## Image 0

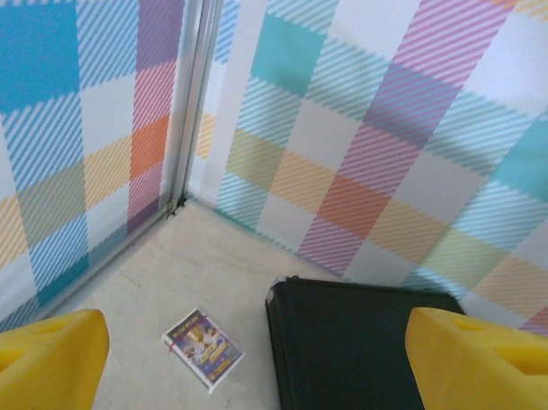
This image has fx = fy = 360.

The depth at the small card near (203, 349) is 43.0 centimeters.
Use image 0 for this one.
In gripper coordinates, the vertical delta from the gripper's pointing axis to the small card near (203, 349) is 28.5 centimeters down.
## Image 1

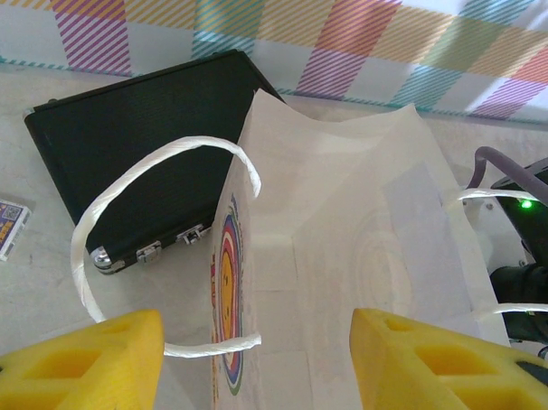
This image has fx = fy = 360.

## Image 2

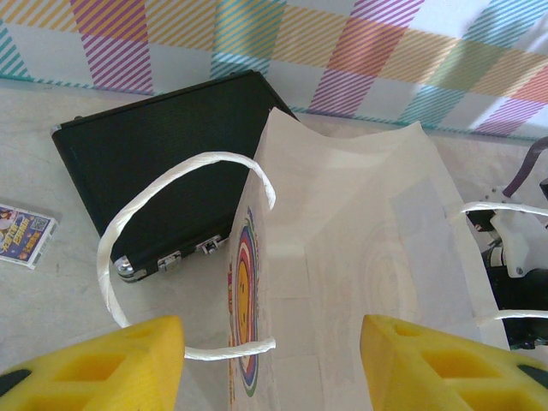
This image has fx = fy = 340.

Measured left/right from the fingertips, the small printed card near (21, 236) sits 28.0 centimeters left.
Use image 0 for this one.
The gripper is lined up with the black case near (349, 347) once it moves 11.6 centimeters right and 28.0 centimeters down.
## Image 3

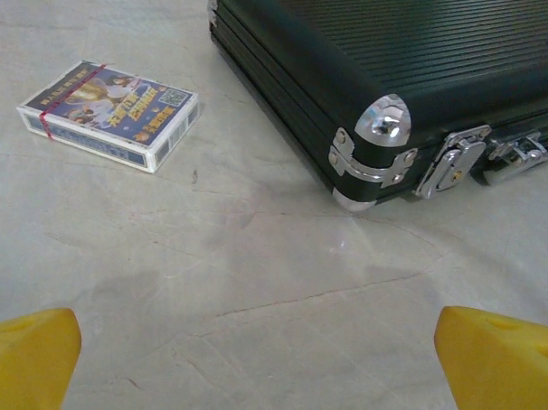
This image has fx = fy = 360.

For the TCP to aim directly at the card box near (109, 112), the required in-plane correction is 8.4 centimeters left and 2.5 centimeters up.
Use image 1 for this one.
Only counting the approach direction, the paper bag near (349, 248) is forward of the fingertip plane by 19.2 centimeters.
